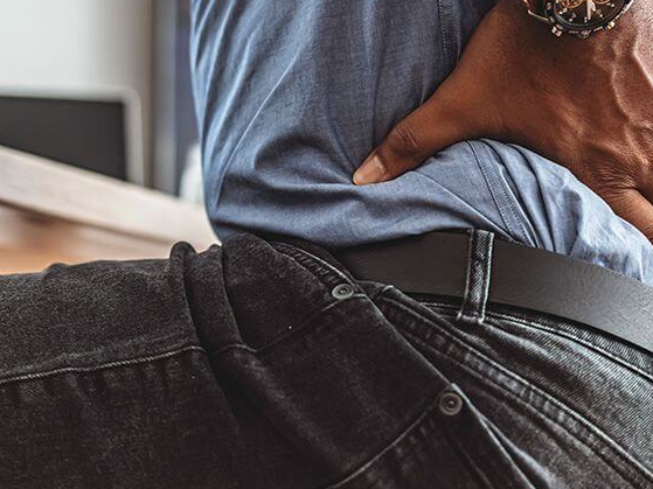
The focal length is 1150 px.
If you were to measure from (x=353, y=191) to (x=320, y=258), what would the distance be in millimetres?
35

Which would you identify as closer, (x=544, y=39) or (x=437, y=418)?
(x=437, y=418)

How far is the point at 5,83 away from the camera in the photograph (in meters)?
2.11

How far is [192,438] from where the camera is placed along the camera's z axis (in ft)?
1.46

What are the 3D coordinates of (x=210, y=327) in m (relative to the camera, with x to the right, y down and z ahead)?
(-0.05, 0.03, 0.46)

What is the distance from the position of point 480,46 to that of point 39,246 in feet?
2.15

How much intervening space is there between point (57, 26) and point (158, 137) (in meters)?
0.28

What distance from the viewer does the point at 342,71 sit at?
54 cm

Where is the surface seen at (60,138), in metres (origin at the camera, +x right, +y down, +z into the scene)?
(-0.45, -0.18, 1.96)

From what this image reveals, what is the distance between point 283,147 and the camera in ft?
1.77

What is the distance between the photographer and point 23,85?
6.98ft

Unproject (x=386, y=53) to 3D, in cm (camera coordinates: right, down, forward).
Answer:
(3, -9, 54)

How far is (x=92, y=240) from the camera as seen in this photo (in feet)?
3.59

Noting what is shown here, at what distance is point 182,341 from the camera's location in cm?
45

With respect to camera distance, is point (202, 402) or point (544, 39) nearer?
point (202, 402)

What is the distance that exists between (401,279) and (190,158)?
1.69 meters

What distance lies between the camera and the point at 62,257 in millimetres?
1231

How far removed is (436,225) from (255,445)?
0.12 meters

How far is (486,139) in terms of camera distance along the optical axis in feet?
1.75

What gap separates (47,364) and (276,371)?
9 cm

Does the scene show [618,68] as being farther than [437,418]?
Yes
